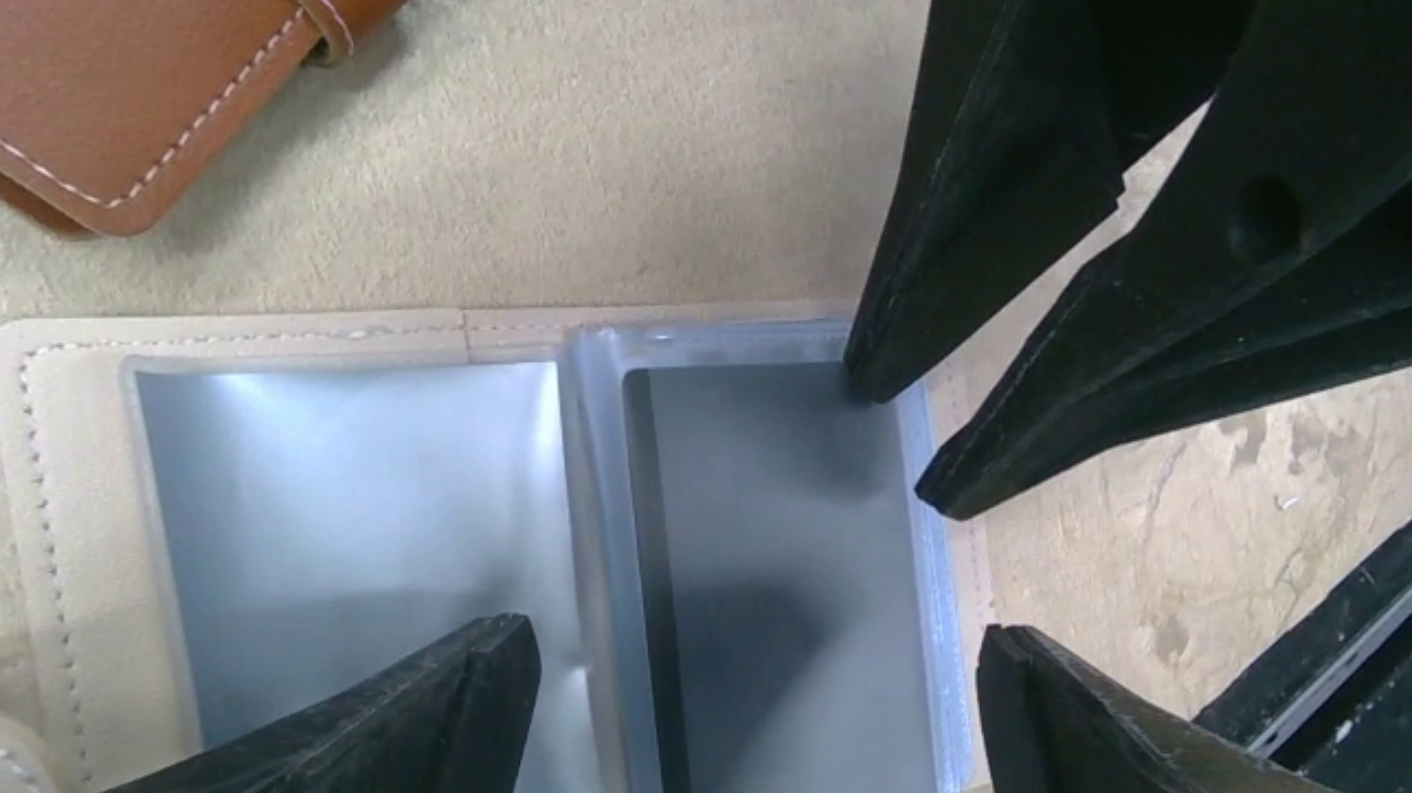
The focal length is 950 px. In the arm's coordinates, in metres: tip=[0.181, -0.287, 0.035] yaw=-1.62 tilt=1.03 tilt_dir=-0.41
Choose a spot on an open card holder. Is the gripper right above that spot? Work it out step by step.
Open card holder: pixel (47, 427)
Spot straight below the gripper: (717, 638)
Gap right in the picture ≈ -0.094 m
Gap up in the picture ≈ 0.029 m
Picture right, in the arm's axes = (cos(yaw), sin(yaw)) = (cos(-1.62), sin(-1.62)) = (-0.049, -0.999)
Picture up, in the arm's axes = (-sin(yaw), cos(yaw)) = (0.999, -0.049)
Move = gap right × picture right + gap up × picture up = -0.094 × (-0.049, -0.999) + 0.029 × (0.999, -0.049) = (0.034, 0.092) m
Goal = tip + move = (0.181, -0.287) + (0.034, 0.092) = (0.215, -0.195) m
Distance to move = √(0.034² + 0.092²) = 0.098 m
Lined up (within 0.02 m)? 0.098 ≥ 0.02, so no
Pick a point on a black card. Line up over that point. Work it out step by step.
Black card: pixel (778, 545)
Spot straight below the gripper: (717, 638)
Gap right in the picture ≈ 0.010 m
Gap up in the picture ≈ 0.016 m
Picture right, in the arm's axes = (cos(yaw), sin(yaw)) = (cos(-1.62), sin(-1.62)) = (-0.049, -0.999)
Picture up, in the arm's axes = (-sin(yaw), cos(yaw)) = (0.999, -0.049)
Move = gap right × picture right + gap up × picture up = 0.010 × (-0.049, -0.999) + 0.016 × (0.999, -0.049) = (0.015, -0.011) m
Goal = tip + move = (0.181, -0.287) + (0.015, -0.011) = (0.196, -0.298) m
Distance to move = √(0.015² + (-0.011)²) = 0.019 m
Lined up to begin with (within 0.02 m)? 0.019 < 0.02, so yes
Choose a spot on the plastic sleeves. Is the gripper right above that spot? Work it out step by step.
Plastic sleeves: pixel (299, 482)
Spot straight below the gripper: (717, 638)
Gap right in the picture ≈ -0.063 m
Gap up in the picture ≈ 0.024 m
Picture right, in the arm's axes = (cos(yaw), sin(yaw)) = (cos(-1.62), sin(-1.62)) = (-0.049, -0.999)
Picture up, in the arm's axes = (-sin(yaw), cos(yaw)) = (0.999, -0.049)
Move = gap right × picture right + gap up × picture up = -0.063 × (-0.049, -0.999) + 0.024 × (0.999, -0.049) = (0.027, 0.062) m
Goal = tip + move = (0.181, -0.287) + (0.027, 0.062) = (0.208, -0.225) m
Distance to move = √(0.027² + 0.062²) = 0.068 m
Lined up (within 0.02 m)? 0.068 ≥ 0.02, so no
